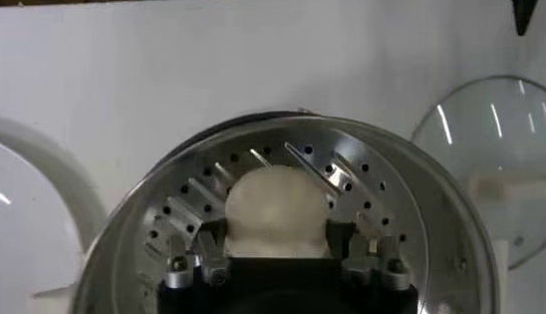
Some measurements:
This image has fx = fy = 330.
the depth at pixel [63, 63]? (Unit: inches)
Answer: I'd estimate 14.1 in.
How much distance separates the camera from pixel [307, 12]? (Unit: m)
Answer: Pixel [307, 12] sits about 0.400 m away.
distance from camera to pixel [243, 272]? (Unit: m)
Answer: About 0.154 m from the camera.
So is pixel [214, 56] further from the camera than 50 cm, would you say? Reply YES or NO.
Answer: NO
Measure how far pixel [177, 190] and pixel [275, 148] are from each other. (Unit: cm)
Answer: That's roughly 8.9 cm.
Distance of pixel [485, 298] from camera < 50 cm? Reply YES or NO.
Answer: YES
